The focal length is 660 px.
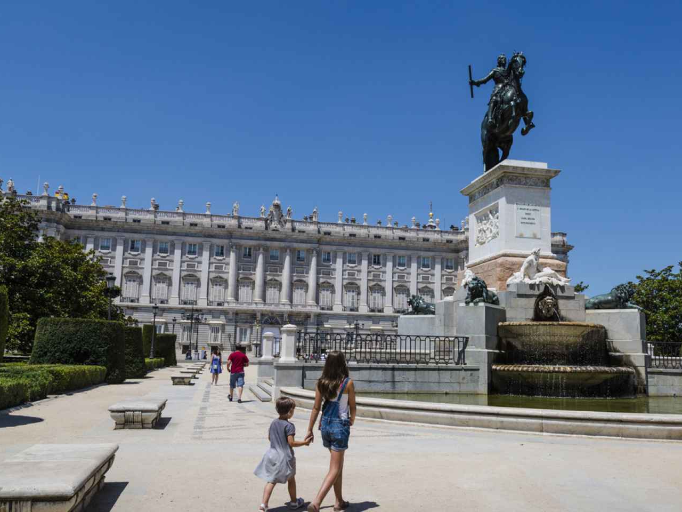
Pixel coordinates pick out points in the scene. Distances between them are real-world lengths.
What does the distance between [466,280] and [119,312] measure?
1314 inches

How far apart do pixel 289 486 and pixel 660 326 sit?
41312 millimetres

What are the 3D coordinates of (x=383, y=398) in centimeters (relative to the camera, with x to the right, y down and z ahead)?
(72, 239, 1106)

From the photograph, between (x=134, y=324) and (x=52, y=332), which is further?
(x=134, y=324)

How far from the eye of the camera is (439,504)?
5558 millimetres

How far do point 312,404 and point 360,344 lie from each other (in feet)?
15.2

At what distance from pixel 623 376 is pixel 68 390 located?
47.5 feet

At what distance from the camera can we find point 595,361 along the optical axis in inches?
543

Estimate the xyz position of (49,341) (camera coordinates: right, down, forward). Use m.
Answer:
(-9.42, 2.77, 21.58)

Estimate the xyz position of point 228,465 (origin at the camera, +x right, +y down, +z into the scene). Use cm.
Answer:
(-123, 230, 727)

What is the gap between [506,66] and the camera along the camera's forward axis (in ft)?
55.2

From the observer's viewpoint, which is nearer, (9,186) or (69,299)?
(69,299)

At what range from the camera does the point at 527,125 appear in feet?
55.1

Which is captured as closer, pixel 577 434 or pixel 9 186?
pixel 577 434

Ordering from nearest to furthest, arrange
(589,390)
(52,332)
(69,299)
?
(589,390) < (52,332) < (69,299)

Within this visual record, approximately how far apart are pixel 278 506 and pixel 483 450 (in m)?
3.43

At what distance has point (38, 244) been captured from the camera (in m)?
30.7

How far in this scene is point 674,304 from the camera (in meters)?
40.9

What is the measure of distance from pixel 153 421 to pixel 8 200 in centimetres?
2654

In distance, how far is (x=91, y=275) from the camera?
38.8m

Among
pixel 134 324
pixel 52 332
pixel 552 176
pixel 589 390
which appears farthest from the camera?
pixel 134 324

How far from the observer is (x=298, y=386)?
13.5 metres

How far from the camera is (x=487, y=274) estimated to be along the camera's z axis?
52.6 ft
